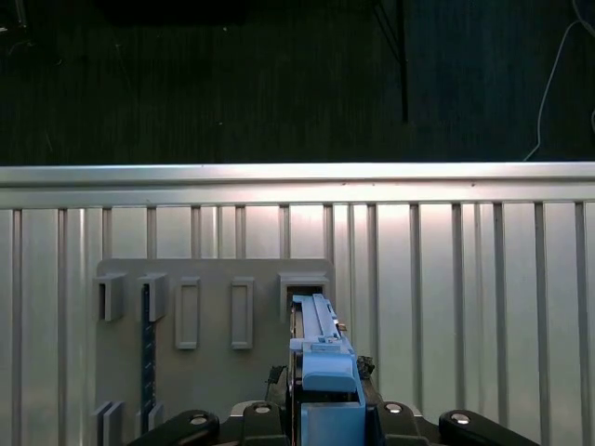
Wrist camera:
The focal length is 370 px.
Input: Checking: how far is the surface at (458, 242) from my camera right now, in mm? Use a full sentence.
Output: The distance between the lens and the surface at (458, 242) is 338 mm.
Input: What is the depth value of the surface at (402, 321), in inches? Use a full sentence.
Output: In this image, the depth of the surface at (402, 321) is roughly 13.2 in.
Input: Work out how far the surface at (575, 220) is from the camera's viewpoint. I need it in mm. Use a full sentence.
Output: The estimated depth of the surface at (575, 220) from the camera is 342 mm.
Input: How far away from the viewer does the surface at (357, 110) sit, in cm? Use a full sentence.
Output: The surface at (357, 110) lies at roughly 115.6 cm from the camera.
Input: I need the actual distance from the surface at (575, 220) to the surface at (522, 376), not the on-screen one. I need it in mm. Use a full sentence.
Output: The straight-line distance between the surface at (575, 220) and the surface at (522, 376) is 155 mm.
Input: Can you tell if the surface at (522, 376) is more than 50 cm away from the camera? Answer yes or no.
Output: No.
